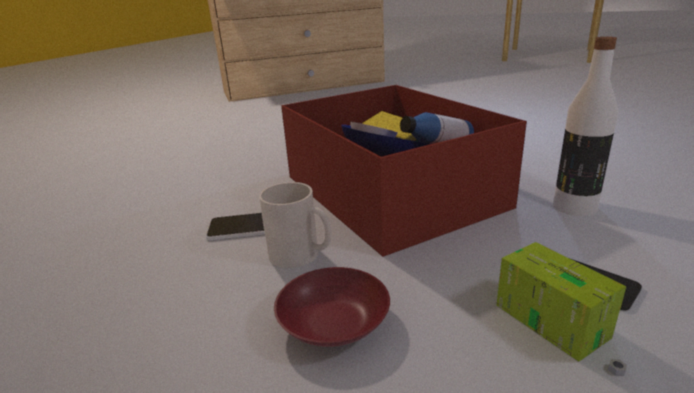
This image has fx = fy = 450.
### Estimate the true distance between the bottle at <434, 128> and the box at <560, 299>. Reply in plain English.
About 39.3 cm apart.

### For this image, is the bottle at <434, 128> less than 200 cm away from the camera?
yes

### Which sits further from the lens, the bowl at <331, 306> or the box at <560, 299>? Reply in plain English.
The bowl lies farther out.

